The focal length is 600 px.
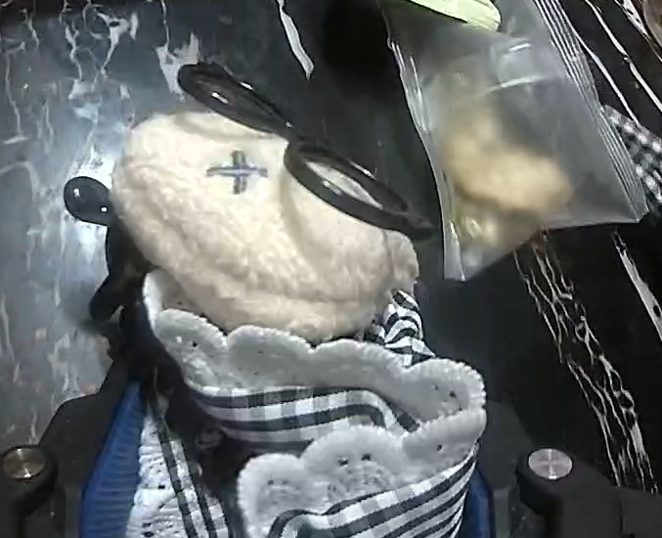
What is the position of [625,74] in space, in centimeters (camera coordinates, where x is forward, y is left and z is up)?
(25.4, -14.4, 8.8)

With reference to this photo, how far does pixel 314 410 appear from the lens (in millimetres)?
81

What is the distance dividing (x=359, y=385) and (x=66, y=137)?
112 millimetres

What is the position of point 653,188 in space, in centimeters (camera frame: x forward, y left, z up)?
(18.9, -11.4, 2.5)

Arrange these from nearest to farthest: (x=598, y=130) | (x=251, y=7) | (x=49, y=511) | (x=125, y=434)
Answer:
(x=49, y=511) → (x=125, y=434) → (x=598, y=130) → (x=251, y=7)

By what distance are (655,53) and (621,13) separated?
0.097 ft

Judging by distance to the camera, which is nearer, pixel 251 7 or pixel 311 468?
pixel 311 468

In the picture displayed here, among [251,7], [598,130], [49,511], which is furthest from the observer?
[251,7]

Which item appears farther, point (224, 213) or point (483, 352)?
point (483, 352)

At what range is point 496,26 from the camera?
0.551 ft

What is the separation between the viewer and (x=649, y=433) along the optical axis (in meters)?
0.174

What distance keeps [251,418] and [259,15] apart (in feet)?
0.499

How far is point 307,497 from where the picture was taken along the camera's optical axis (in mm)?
78

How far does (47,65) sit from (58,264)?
6.4 cm

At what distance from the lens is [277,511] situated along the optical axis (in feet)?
0.253

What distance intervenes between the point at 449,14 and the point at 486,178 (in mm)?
53

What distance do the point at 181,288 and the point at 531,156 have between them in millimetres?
118

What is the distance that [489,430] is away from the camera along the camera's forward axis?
9.2cm

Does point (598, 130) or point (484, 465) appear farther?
point (598, 130)

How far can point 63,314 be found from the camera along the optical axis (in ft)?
0.428

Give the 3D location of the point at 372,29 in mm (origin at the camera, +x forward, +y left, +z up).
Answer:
(204, -16, 86)

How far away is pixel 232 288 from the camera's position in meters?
0.083

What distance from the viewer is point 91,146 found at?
5.88 inches
